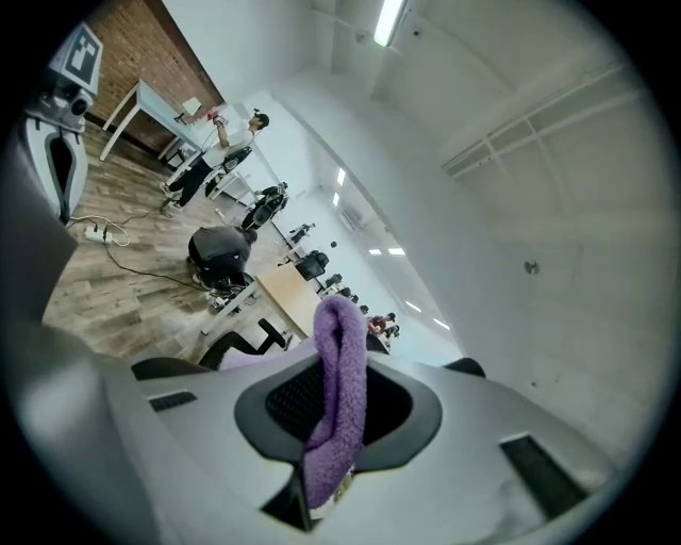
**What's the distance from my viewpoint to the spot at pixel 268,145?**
The spot at pixel 268,145 lies at roughly 288.1 centimetres from the camera.

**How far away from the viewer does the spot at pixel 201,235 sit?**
The camera is separated from the spot at pixel 201,235 by 117.9 centimetres.

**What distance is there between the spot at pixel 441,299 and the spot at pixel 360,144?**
The real-world distance between the spot at pixel 441,299 and the spot at pixel 360,144 is approximately 252.4 centimetres.

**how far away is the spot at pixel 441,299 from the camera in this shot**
In camera coordinates, the spot at pixel 441,299 has a depth of 221.2 centimetres.

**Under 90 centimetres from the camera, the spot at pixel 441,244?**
No

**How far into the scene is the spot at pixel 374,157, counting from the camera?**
The estimated depth of the spot at pixel 374,157 from the camera is 184.5 centimetres.

